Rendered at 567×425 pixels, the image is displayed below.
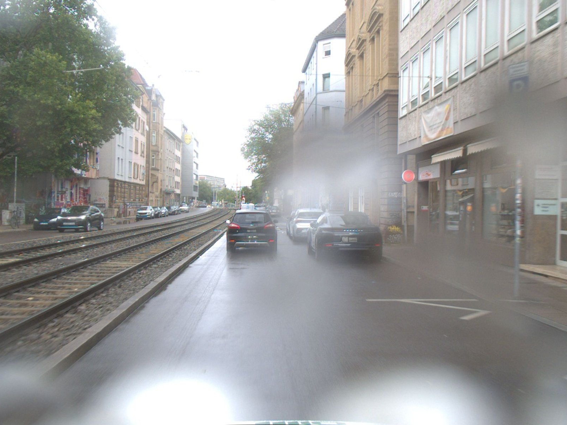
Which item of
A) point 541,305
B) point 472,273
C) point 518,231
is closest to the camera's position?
point 541,305

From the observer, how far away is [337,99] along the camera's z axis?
54513 millimetres

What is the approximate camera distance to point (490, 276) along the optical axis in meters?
12.2

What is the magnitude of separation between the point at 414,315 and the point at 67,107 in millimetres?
38333

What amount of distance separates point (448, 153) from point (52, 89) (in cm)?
3568

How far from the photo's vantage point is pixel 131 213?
7680 cm

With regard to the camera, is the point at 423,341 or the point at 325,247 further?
the point at 325,247

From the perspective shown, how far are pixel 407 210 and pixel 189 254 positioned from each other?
12.0m

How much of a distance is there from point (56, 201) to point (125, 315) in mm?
50199

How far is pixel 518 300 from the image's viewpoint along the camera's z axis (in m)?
9.53

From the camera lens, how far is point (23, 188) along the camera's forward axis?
5297 centimetres

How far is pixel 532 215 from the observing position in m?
13.7

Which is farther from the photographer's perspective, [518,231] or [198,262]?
[198,262]

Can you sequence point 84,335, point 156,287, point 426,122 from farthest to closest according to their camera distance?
point 426,122, point 156,287, point 84,335

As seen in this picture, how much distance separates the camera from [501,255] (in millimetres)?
15207

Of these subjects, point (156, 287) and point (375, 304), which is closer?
point (375, 304)

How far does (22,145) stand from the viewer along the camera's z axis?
45.2 meters

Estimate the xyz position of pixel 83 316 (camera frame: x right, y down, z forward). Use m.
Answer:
(-2.74, 1.36, 7.81)

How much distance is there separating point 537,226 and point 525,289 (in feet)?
11.6

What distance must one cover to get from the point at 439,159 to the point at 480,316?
1153 cm

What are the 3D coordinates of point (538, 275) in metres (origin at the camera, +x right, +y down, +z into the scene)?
(5.37, 1.27, 12.16)

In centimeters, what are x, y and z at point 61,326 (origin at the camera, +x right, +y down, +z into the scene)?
(-280, 138, 717)

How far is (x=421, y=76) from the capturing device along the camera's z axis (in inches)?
804
